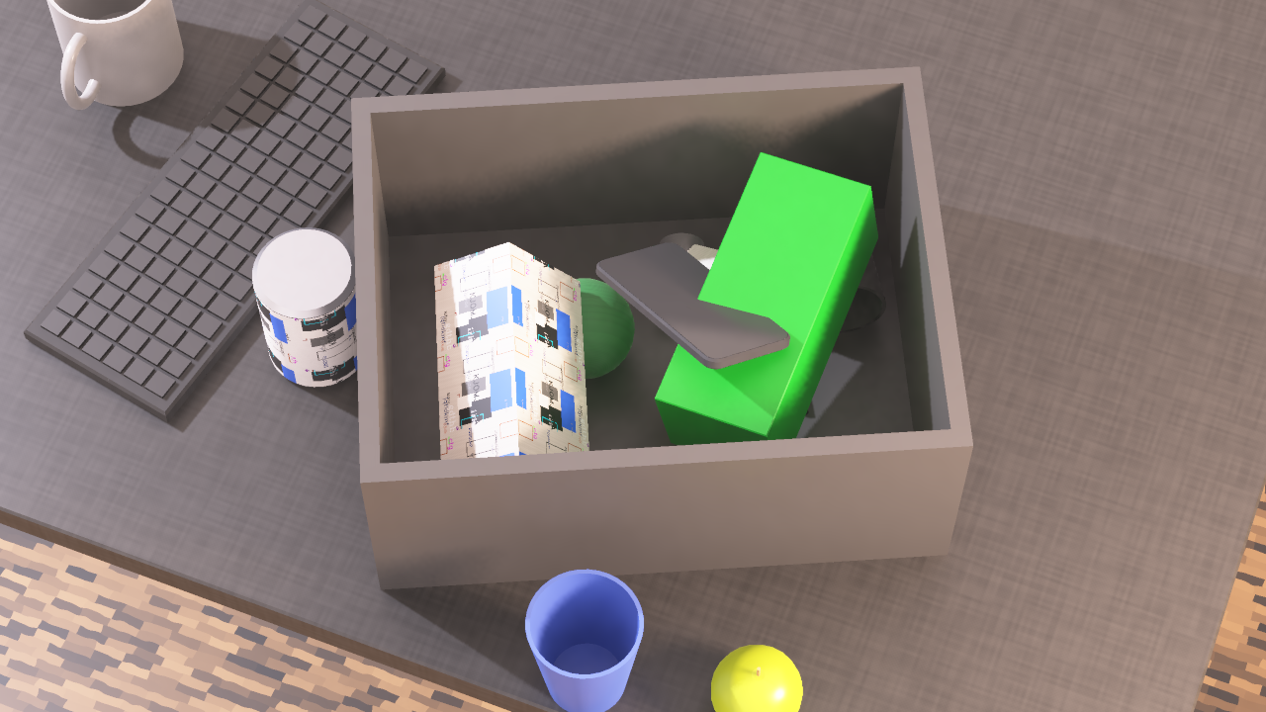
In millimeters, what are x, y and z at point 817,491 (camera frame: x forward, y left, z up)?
(1884, -123, -91)

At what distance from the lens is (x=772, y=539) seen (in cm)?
194.6

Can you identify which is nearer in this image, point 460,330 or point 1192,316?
point 460,330

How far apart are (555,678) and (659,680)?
107 millimetres

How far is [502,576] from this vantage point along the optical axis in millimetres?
1969

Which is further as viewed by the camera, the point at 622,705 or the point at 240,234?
the point at 240,234

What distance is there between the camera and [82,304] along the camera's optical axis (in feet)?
6.78

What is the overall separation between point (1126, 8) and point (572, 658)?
70.0 centimetres

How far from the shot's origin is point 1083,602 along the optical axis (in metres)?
1.97

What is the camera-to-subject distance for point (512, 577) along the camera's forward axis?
197.1 centimetres

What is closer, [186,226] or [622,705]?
[622,705]

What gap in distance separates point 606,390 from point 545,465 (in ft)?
0.73

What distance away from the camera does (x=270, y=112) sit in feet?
7.04

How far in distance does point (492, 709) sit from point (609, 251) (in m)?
0.89

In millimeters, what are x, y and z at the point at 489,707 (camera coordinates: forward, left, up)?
(2873, 147, -359)

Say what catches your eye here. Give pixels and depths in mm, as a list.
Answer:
- phone (679, 311): 1909 mm

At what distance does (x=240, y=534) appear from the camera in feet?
6.55

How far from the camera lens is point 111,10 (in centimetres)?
220.4
